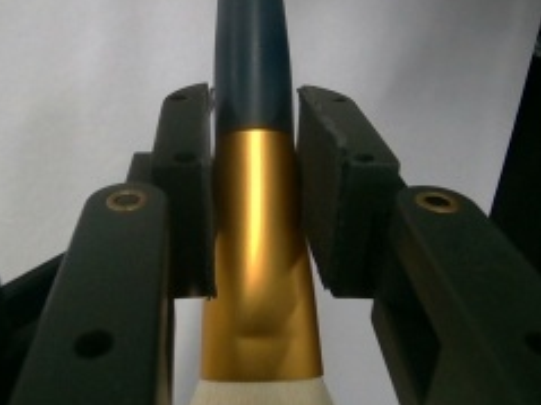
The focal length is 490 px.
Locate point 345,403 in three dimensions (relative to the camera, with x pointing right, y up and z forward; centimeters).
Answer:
(2.5, -6.8, 17.3)

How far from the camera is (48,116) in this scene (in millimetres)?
173

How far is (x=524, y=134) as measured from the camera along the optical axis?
0.256 metres

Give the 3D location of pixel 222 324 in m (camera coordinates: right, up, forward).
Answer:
(-0.009, -0.024, 0.097)

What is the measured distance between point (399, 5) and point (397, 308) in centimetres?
18.6

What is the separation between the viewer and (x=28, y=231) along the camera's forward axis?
16.1cm

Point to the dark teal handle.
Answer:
(252, 16)

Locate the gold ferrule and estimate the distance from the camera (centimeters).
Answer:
(259, 243), 10.0 centimeters

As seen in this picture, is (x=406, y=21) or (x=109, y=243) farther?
(x=406, y=21)

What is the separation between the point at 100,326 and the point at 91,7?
17.1 cm

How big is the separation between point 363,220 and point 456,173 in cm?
13.9

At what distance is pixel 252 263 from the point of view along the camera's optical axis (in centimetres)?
9.8

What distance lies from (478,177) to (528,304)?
163 mm

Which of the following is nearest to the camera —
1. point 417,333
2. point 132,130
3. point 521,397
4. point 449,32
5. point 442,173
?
point 521,397

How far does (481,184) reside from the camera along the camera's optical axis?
213mm

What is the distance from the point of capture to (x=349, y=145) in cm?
8.9

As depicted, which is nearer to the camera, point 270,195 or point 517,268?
point 517,268

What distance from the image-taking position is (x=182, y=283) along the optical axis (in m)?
0.086

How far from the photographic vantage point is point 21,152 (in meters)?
0.167
